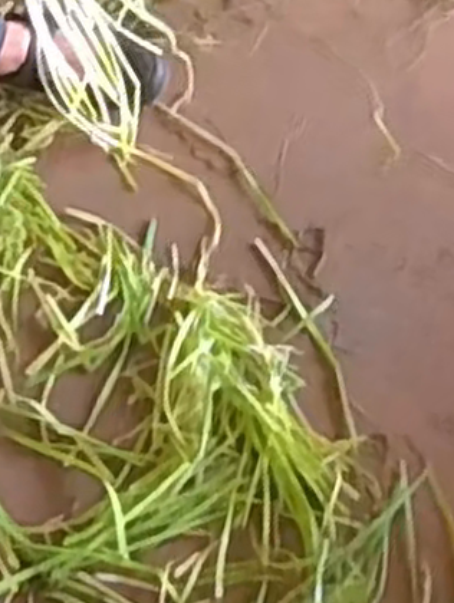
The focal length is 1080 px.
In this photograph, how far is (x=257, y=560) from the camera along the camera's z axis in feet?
3.084

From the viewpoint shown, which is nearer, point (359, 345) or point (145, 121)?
point (359, 345)

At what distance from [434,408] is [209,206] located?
33.6cm

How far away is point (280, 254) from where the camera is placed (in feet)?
3.747

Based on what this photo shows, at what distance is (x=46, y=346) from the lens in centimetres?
108.3

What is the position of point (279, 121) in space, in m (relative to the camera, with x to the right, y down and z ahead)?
(0.062, -0.212, 1.267)

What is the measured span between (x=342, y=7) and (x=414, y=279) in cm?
44.3

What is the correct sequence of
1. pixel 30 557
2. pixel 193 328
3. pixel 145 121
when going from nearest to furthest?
pixel 30 557 < pixel 193 328 < pixel 145 121

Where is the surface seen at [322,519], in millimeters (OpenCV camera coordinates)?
(84, 190, 956)

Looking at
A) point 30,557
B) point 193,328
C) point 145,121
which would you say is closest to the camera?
point 30,557

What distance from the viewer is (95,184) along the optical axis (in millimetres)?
1211

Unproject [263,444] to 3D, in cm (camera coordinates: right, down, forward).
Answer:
(3.4, 13.1, 99.8)

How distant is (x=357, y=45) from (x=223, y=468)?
1.991 feet

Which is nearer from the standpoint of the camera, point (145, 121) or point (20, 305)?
point (20, 305)

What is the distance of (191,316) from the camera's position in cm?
106.9

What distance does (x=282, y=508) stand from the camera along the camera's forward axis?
3.160 feet

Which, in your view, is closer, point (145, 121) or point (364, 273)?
point (364, 273)

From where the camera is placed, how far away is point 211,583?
0.932 m

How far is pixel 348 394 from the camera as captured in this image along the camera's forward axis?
3.416 ft

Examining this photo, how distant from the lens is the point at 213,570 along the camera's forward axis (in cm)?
93.9

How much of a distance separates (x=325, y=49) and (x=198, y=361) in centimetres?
50.0

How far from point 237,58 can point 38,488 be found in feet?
2.017

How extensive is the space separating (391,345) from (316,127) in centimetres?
31.4
